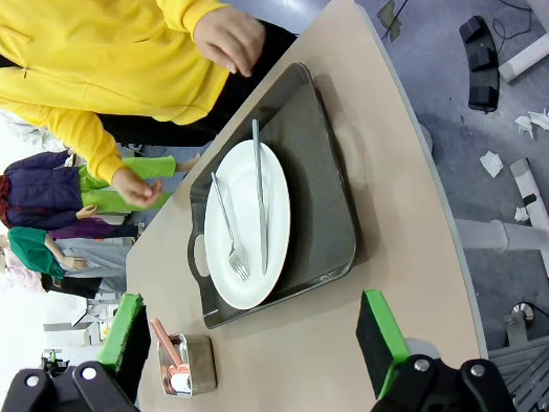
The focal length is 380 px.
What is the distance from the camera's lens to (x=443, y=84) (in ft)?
4.227

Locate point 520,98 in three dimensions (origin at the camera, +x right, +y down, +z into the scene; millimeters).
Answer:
(817, -354, 1038)

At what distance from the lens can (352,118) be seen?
1.427 ft

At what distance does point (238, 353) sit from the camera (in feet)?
1.971

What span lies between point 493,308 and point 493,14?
102.9cm

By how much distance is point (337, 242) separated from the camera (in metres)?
0.434

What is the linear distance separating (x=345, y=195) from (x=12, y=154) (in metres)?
5.366

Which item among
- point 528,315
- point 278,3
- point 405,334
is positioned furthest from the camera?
point 278,3

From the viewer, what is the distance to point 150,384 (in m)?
1.010

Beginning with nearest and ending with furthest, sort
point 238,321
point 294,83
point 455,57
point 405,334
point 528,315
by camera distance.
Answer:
point 405,334 → point 294,83 → point 238,321 → point 528,315 → point 455,57

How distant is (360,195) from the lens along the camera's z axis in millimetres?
415

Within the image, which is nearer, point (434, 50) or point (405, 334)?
point (405, 334)

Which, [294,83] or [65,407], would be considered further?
[294,83]

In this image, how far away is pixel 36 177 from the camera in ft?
7.737

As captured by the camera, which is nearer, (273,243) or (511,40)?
(273,243)

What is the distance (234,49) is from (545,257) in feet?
3.482

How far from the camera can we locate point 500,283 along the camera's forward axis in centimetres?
108.6

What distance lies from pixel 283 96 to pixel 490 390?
1.618 ft

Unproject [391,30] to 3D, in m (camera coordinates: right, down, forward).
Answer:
(0.521, -0.768, 1.499)

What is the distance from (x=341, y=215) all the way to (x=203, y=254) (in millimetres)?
384

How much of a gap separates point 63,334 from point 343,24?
10.067 ft

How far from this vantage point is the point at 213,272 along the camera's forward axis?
25.63 inches

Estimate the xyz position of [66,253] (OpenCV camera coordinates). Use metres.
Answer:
(-1.468, 0.337, 2.393)
